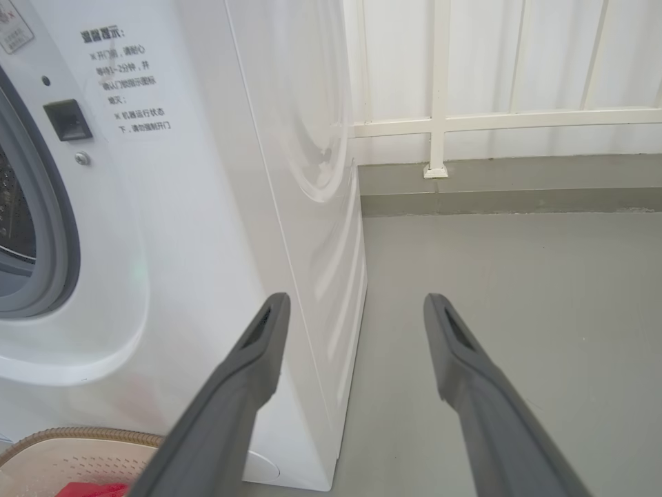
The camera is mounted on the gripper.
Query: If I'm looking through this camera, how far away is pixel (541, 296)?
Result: Pixel (541, 296) sits about 67.3 cm away.
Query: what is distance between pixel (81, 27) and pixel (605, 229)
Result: My estimate is 107.9 cm.
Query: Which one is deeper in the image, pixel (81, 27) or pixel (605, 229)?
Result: That would be pixel (605, 229).
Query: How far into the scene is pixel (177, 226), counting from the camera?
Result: Around 20.2 cm.
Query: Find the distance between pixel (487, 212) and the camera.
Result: The camera is 99.6 cm from pixel (487, 212).
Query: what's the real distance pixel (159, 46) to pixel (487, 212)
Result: Somewhere around 99.9 cm.
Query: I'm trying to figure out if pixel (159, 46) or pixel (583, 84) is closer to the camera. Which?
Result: Looks like pixel (159, 46).
